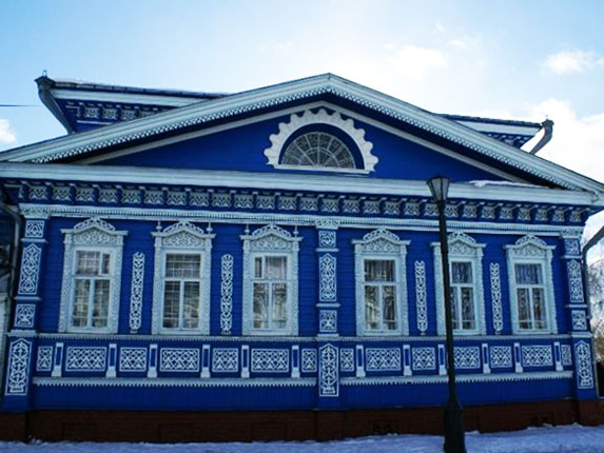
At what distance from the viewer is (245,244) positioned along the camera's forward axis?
10713 millimetres

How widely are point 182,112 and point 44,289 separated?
4.08 meters

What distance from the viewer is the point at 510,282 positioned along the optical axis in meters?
11.7

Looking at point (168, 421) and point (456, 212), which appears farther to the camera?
point (456, 212)

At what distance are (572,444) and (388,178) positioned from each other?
573 centimetres

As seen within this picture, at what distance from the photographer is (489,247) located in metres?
11.7

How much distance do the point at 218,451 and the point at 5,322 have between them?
14.6 ft

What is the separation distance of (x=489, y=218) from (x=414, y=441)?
4.83 metres

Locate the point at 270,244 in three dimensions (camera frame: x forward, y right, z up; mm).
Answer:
(10826, -607, -354)

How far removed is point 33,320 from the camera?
32.2 ft

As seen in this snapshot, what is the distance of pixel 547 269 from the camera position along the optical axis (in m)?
11.9

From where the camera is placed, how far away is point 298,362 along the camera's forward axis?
10431mm

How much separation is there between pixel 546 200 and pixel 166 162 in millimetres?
7814

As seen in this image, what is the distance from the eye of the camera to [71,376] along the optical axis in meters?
9.84

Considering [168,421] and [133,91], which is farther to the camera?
[133,91]

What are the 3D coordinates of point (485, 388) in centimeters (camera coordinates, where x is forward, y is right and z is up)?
(1110, 362, -320)

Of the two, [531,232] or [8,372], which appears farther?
[531,232]

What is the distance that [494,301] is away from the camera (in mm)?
11506

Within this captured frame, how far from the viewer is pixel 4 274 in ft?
33.7

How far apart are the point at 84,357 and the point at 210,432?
257cm

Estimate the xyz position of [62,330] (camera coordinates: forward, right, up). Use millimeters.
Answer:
(9989, -4226, -1834)
